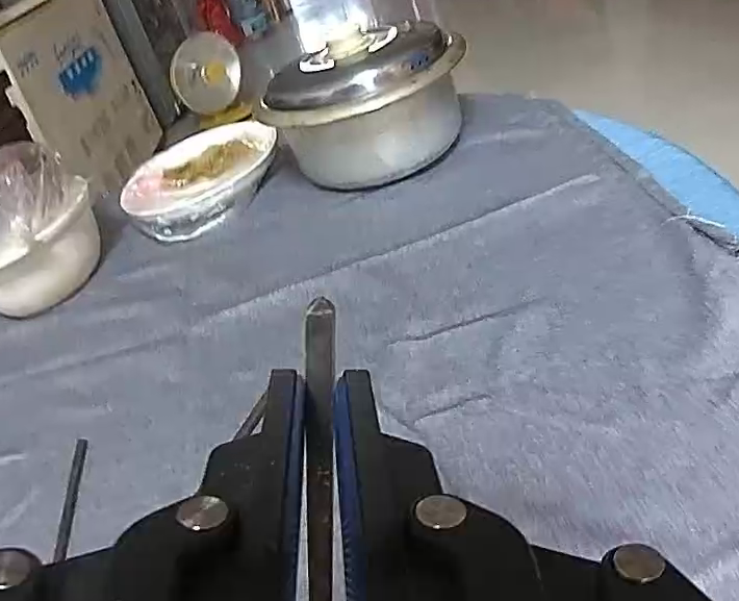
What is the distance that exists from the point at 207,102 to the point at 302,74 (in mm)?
2269

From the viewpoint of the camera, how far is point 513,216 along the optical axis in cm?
51.0

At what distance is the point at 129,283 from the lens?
61.0cm

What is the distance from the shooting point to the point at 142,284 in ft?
1.974

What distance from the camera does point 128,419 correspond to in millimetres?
451

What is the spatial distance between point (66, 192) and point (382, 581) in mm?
632

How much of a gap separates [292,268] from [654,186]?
1.022 feet

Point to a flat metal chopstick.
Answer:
(319, 330)

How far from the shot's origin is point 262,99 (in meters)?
0.615

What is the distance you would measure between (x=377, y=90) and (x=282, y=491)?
50.5cm

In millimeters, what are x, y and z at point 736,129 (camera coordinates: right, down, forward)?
(1053, -444, 1555)

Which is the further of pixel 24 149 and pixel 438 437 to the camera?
pixel 24 149

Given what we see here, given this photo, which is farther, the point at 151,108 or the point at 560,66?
the point at 151,108

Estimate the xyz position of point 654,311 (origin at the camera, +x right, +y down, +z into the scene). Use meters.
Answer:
(0.183, 0.011, 0.383)

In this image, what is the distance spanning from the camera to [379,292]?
0.487 metres

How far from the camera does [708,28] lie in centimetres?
212.3

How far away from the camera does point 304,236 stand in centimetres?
58.2
